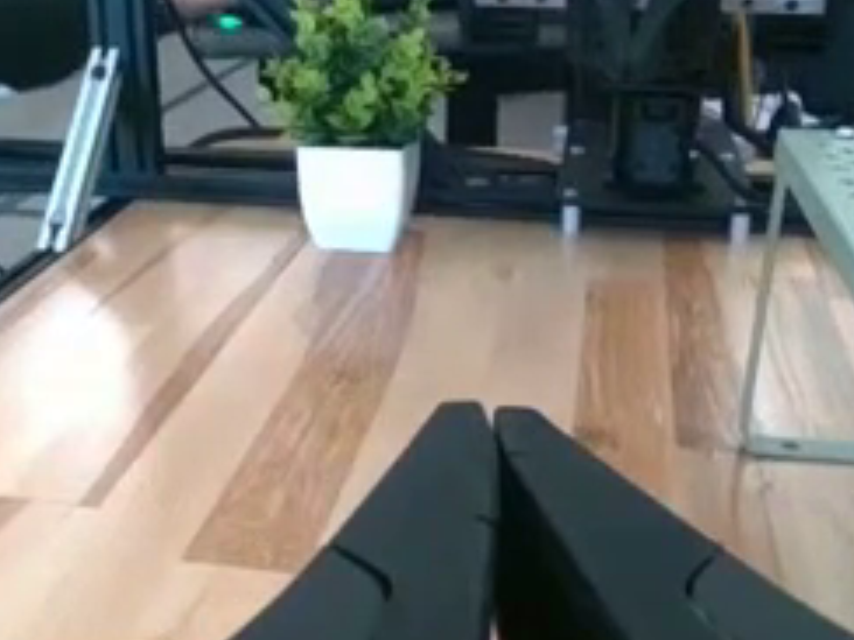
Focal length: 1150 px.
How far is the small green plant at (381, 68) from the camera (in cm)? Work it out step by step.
Actual size ≈ 9.3 cm
Edge pixels: (297, 37), (447, 93)
Size in pixels = √((447 − 297)² + (93 − 37)²) = 160 px
Distance = focal length × actual size / size in pixels = 1150 × 9.3 / 160 = 66.8 cm
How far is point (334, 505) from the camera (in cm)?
43.8
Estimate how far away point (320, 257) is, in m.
0.688
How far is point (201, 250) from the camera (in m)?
0.702
